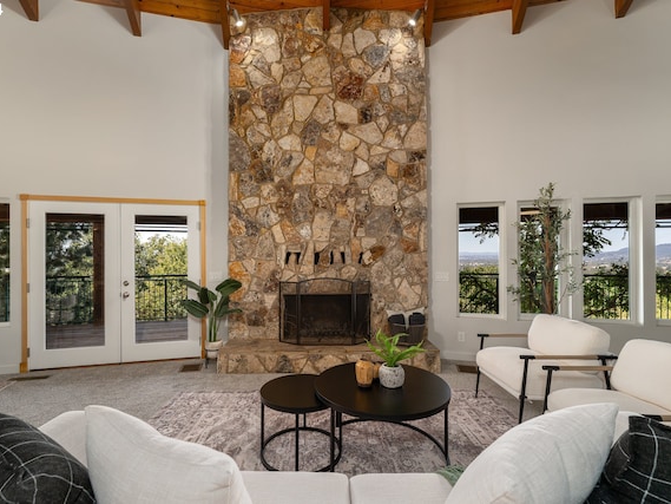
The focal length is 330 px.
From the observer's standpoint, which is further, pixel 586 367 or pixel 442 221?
pixel 442 221

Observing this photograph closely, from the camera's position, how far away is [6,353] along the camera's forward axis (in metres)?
3.84

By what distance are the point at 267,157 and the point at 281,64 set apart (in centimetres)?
131

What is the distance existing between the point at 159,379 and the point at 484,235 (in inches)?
177

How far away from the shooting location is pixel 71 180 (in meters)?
4.05

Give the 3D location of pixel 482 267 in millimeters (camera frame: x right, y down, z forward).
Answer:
(2053, 213, 4666)

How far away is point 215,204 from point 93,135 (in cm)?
170

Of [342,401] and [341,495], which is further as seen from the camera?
[342,401]

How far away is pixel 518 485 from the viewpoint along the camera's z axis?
797mm

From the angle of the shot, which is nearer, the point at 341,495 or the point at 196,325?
the point at 341,495

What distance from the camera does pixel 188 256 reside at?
4460 mm

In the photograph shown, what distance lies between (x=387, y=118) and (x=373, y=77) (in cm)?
61

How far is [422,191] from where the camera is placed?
4.50 meters

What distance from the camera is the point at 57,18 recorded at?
407 centimetres

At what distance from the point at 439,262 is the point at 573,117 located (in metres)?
2.49

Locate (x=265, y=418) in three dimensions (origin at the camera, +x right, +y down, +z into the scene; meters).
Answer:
(-0.60, 1.42, 2.80)

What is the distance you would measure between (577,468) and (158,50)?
18.8 ft

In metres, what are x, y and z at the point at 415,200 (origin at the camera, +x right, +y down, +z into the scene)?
(1.08, -0.71, 4.51)

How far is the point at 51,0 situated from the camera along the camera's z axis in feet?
13.3

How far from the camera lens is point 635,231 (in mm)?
4349

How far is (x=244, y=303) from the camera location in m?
4.45

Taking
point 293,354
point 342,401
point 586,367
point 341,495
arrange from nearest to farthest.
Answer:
point 341,495 → point 342,401 → point 586,367 → point 293,354

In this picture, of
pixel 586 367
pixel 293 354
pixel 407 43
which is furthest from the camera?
pixel 407 43
